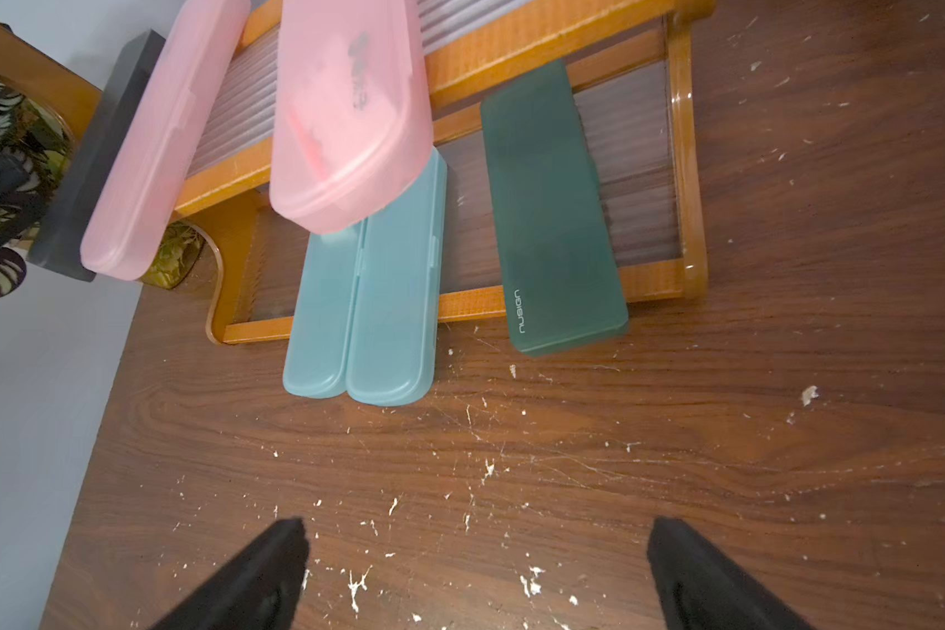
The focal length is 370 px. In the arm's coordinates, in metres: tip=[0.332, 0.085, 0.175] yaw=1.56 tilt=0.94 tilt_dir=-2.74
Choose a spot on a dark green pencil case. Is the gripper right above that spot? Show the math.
Dark green pencil case: at (553, 225)
Going straight down, the gripper lands at: (590, 511)
Offset right in the image ~ 0.006 m (as if seen from straight overhead; perspective puts the point's pixel left of the landing spot)
Offset up in the image ~ 0.156 m
Image right, in the arm's axes = (cos(yaw), sin(yaw)) = (cos(1.56), sin(1.56)) = (0.011, 1.000)
Image up, in the arm's axes = (-sin(yaw), cos(yaw)) = (-1.000, 0.011)
Move = offset right * image right + offset up * image up = 0.006 * (0.011, 1.000) + 0.156 * (-1.000, 0.011) = (-0.156, 0.008) m
Goal = tip + move = (0.332, 0.085) + (-0.156, 0.008) = (0.176, 0.093) m
Distance to move = sqrt((-0.156)**2 + 0.008**2) = 0.156 m
Lined up (within 0.02 m)? 0.156 >= 0.02, so no
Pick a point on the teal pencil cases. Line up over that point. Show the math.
Teal pencil cases: at (398, 271)
Going straight down, the gripper lands at: (590, 511)
Offset right in the image ~ -0.122 m
Offset up in the image ~ 0.164 m
Image right, in the arm's axes = (cos(yaw), sin(yaw)) = (cos(1.56), sin(1.56)) = (0.011, 1.000)
Image up, in the arm's axes = (-sin(yaw), cos(yaw)) = (-1.000, 0.011)
Move = offset right * image right + offset up * image up = -0.122 * (0.011, 1.000) + 0.164 * (-1.000, 0.011) = (-0.165, -0.120) m
Goal = tip + move = (0.332, 0.085) + (-0.165, -0.120) = (0.167, -0.035) m
Distance to move = sqrt((-0.165)**2 + (-0.120)**2) = 0.204 m
Lined up to begin with (within 0.02 m)? 0.204 >= 0.02, so no
